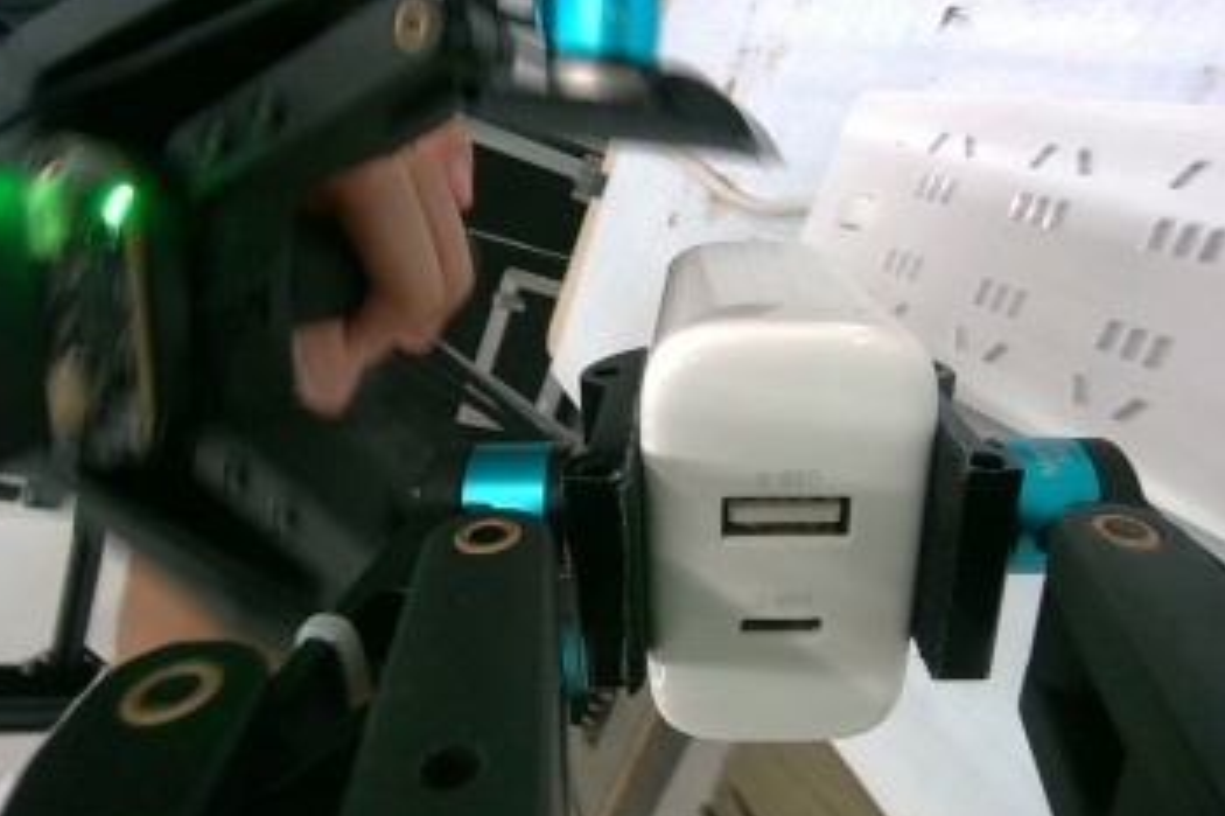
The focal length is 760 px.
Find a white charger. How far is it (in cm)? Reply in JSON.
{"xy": [792, 386], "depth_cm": 8.4}
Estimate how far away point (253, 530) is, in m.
0.14
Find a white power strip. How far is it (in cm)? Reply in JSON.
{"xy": [1153, 264], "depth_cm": 17.6}
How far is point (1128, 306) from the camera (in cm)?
17.9
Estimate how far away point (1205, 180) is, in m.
0.17
